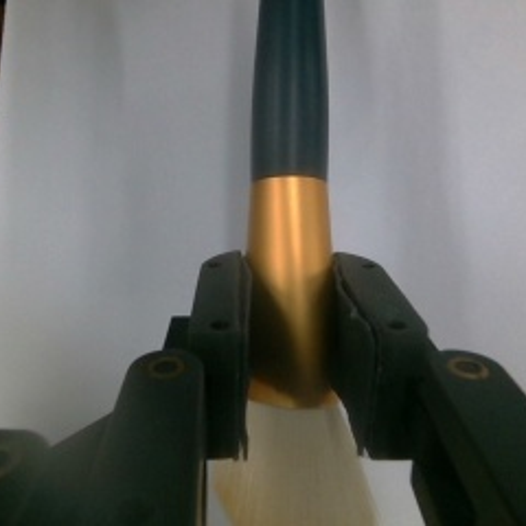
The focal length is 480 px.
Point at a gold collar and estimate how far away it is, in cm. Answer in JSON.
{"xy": [286, 290], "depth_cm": 8.4}
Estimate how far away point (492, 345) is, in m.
0.152
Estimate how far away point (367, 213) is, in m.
0.167
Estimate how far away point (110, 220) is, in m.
0.180
